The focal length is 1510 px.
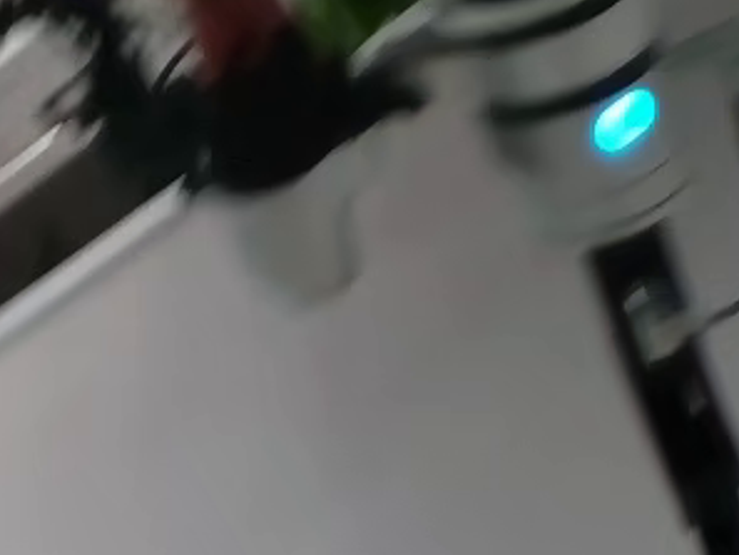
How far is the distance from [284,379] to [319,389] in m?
0.034

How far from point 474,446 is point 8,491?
38.8 cm

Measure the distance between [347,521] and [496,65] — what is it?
1.154 feet

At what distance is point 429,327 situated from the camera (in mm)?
835

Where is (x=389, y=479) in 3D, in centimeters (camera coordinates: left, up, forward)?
(-1.0, -10.4, 77.6)

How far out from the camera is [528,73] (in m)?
0.482

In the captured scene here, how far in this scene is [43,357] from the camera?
1.091 meters

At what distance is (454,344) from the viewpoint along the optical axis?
811 mm

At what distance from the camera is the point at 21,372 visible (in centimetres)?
109.9

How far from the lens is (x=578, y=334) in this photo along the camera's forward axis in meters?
0.753

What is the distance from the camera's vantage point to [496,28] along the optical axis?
1.562ft

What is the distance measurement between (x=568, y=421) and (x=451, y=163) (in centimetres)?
25.2

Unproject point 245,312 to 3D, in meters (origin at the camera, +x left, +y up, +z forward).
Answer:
(0.078, -0.022, 0.964)

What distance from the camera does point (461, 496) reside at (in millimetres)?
733

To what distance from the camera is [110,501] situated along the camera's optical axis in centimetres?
92.4

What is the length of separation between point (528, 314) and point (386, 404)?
0.093m

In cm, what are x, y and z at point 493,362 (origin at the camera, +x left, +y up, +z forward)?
(-6.4, -4.4, 78.1)

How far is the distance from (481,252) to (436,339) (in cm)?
6.0
